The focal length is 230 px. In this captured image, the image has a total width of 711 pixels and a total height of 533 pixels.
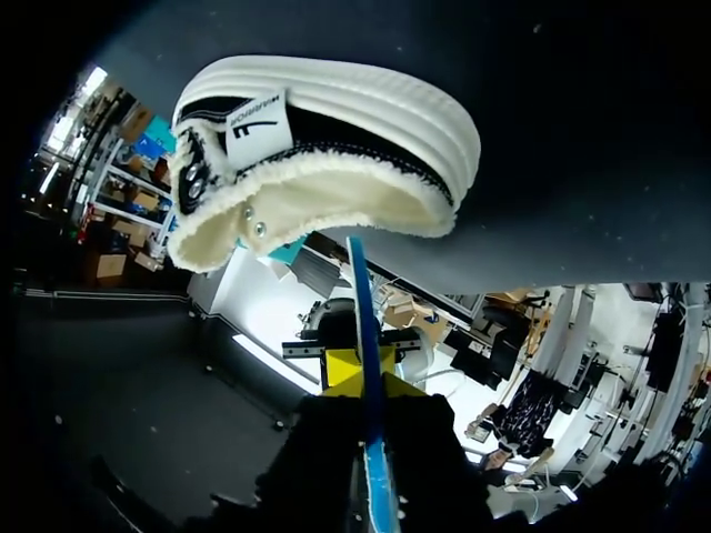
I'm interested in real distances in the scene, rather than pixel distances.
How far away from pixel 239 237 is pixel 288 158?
0.334ft

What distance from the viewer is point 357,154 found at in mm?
78

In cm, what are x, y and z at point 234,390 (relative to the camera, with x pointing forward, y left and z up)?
(308.6, 221.5, -174.4)

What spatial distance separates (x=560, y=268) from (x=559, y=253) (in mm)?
23

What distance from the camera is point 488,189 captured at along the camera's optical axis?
0.398ft

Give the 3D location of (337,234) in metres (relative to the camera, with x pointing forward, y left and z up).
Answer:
(0.624, 0.089, 0.134)

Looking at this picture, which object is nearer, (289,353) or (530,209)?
(530,209)

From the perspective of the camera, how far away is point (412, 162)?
3.16 inches

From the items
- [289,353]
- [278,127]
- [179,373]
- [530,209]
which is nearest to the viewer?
[278,127]

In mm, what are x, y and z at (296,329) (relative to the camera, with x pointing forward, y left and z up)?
(3606, 1194, -731)

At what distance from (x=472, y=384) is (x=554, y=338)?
209.4 centimetres

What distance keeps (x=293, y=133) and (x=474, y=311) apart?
1.444 meters

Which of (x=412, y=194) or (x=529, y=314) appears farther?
(x=529, y=314)

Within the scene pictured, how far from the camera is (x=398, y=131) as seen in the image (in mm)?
76

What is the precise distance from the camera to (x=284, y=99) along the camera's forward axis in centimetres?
7.6

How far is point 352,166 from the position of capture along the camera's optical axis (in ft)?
0.265

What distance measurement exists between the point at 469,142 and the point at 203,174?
13.2 centimetres

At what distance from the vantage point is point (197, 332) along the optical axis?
339.5cm

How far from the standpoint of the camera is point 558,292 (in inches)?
63.96

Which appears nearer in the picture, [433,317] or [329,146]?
[329,146]

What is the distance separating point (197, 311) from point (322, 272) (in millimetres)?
2701

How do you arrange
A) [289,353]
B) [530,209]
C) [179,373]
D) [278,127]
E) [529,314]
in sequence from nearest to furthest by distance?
1. [278,127]
2. [530,209]
3. [289,353]
4. [529,314]
5. [179,373]

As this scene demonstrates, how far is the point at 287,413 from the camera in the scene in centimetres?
314.3
